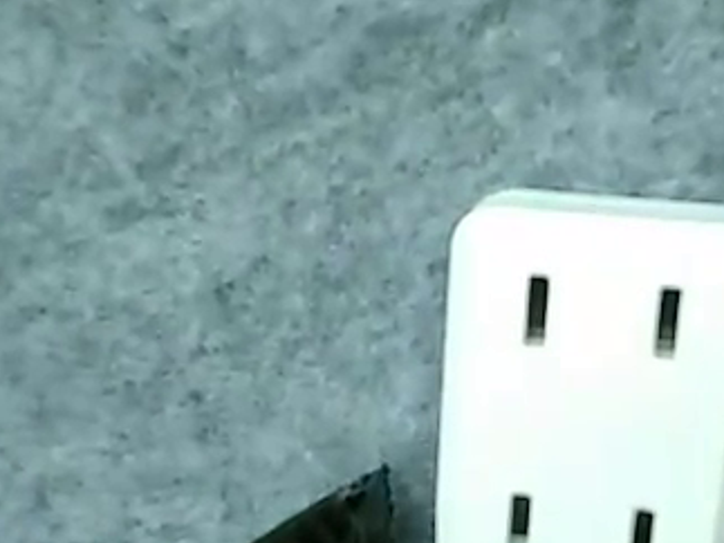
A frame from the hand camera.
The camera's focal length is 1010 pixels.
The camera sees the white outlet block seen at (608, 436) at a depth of 10 centimetres.
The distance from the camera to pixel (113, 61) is 11 centimetres.
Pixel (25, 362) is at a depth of 12 centimetres.
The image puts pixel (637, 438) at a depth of 10 centimetres.
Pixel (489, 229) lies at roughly 10 centimetres from the camera.
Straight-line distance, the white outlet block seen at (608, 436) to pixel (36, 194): 7 centimetres.
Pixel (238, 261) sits 12 centimetres from the camera.
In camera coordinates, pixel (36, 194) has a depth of 12 centimetres.
